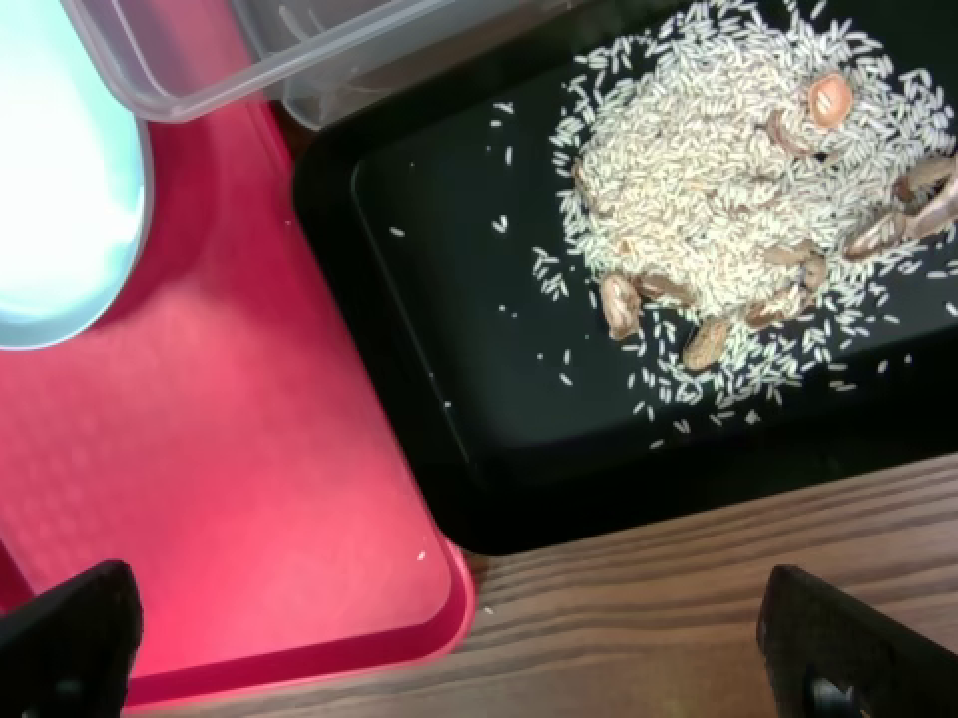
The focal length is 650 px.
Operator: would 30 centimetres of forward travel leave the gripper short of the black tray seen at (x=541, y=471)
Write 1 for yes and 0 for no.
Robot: 0
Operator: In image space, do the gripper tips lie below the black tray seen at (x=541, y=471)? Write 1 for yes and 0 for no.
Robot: 1.
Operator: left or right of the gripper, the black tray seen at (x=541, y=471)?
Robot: Right.
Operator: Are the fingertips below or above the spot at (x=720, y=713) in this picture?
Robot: Above.
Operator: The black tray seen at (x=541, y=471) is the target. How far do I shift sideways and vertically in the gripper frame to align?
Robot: 4.2 centimetres right, 10.1 centimetres down.
